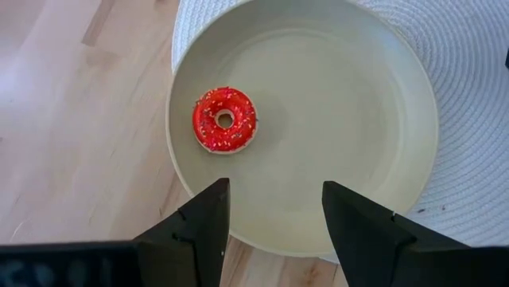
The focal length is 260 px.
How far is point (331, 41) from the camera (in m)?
0.216
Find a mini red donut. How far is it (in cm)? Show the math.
Position in the image: (225, 100)
Edges: (225, 87), (225, 153)
Size in pixels = 153 − 87 = 66 px
Physical size ≈ 4.8 cm
Distance from the camera = focal length × physical size ÷ size in pixels = 260 × 4.8 ÷ 66 = 18.9 cm
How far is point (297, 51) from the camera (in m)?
0.214
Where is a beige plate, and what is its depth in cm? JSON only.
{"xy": [324, 67], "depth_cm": 21.4}
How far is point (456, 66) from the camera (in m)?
0.224
